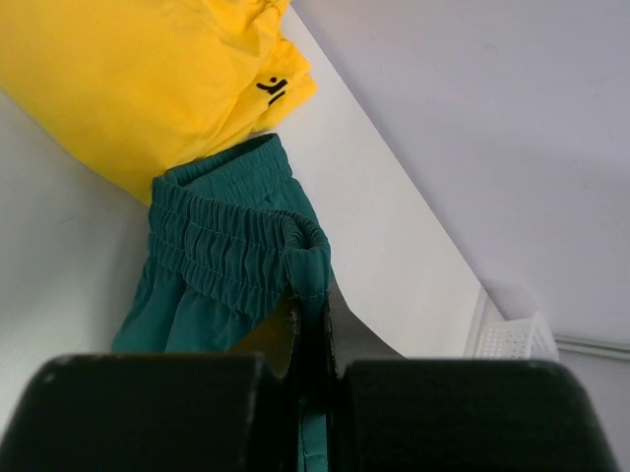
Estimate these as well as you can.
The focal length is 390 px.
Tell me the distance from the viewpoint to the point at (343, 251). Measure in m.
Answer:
0.490 metres
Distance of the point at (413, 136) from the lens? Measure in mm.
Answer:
542 millimetres
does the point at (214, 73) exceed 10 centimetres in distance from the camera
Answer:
yes
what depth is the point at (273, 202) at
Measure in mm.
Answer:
382 millimetres
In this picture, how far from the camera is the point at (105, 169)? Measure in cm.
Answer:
27.5 centimetres
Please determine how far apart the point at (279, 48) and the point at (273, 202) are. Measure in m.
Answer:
0.155 metres
